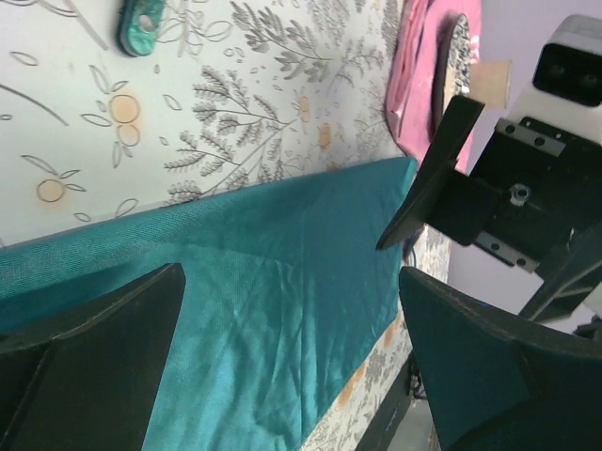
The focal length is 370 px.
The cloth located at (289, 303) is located 12.7 cm from the end effector's fingertips.
